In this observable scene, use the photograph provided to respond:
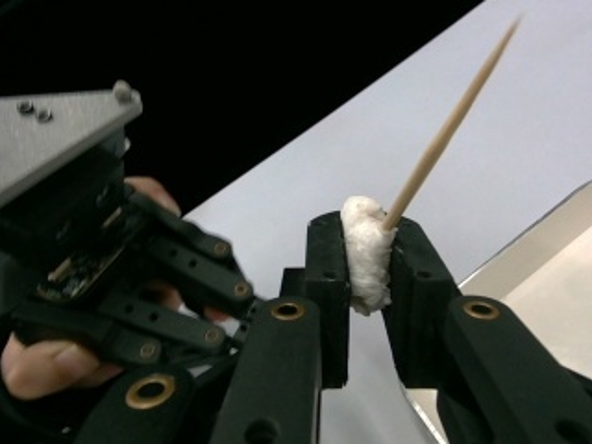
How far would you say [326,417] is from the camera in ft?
0.615

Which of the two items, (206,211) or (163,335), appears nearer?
(163,335)

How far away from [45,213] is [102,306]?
41 mm

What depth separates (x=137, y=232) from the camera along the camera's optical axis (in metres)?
0.169

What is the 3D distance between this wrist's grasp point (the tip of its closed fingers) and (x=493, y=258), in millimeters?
96

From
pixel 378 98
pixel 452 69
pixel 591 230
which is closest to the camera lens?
pixel 591 230

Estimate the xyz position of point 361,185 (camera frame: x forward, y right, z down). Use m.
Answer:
(0.324, 0.054, -0.029)

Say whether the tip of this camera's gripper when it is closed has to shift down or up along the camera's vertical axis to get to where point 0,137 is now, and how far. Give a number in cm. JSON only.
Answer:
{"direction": "up", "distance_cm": 3.2}

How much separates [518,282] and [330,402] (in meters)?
0.105

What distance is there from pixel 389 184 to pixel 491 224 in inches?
3.91

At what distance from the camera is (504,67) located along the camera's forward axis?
33.9 cm

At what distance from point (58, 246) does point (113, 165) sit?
0.034 meters

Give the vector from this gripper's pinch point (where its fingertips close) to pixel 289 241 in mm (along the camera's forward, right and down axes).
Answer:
(209, -22, 9)

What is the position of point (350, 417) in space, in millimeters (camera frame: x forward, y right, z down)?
(180, 25, 88)

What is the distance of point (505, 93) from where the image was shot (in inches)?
12.05

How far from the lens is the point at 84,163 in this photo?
145 mm

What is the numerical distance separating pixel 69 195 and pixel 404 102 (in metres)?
0.334

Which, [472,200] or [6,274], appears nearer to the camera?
[6,274]

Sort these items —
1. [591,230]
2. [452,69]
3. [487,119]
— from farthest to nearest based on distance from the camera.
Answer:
1. [452,69]
2. [487,119]
3. [591,230]

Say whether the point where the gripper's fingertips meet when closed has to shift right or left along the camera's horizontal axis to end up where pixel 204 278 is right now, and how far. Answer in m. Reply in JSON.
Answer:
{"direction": "left", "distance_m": 0.053}

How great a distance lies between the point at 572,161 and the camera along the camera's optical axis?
21.6cm

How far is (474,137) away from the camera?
0.285m

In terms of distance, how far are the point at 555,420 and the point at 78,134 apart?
0.141m

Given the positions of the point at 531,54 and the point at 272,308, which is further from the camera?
the point at 531,54

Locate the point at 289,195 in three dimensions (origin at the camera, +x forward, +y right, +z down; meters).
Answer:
(0.381, -0.005, -0.025)

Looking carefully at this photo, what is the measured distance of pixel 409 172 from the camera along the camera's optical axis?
29.9 centimetres

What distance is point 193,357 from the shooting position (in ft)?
0.503
